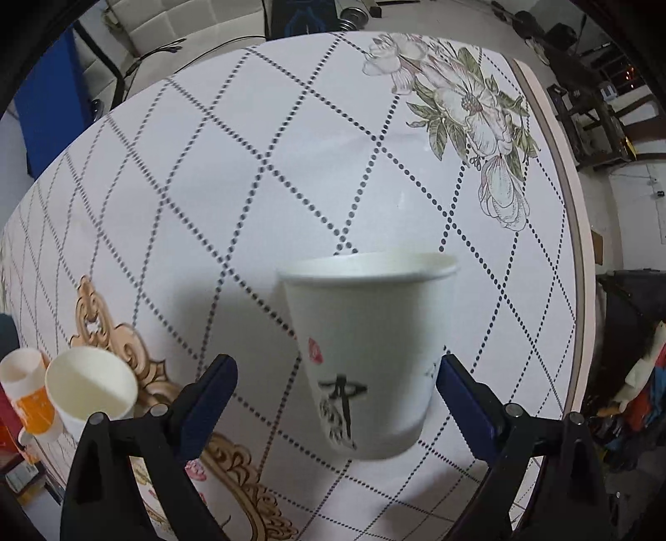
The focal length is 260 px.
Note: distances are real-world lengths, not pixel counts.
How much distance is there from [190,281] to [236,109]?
115 millimetres

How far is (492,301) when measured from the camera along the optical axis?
15.0 centimetres

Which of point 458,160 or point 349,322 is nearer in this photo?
point 349,322

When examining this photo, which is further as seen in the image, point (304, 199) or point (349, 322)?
point (304, 199)

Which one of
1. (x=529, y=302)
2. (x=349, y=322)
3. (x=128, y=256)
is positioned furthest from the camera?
(x=529, y=302)

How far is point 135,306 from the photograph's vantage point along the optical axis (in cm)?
13.4

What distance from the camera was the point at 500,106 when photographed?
141 millimetres

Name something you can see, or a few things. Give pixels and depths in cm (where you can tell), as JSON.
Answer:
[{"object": "orange-and-white cup", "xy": [29, 395]}, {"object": "gold-framed floral mat", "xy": [233, 470], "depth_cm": 14.5}, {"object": "white paper cup", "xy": [366, 354]}]

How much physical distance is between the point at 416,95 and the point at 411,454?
10.31 inches

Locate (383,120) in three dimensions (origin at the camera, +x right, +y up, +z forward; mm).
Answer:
(31, 103, 137)

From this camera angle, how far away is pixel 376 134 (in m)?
0.138

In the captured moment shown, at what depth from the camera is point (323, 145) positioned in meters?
0.137

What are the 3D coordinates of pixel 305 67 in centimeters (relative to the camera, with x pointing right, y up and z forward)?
(-2.0, 15.1, 13.1)

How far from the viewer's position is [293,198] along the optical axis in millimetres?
138

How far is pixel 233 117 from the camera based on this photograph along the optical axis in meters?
0.131

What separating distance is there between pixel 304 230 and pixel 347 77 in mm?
115

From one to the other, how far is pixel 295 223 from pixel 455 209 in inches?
3.90

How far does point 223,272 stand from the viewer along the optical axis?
138mm
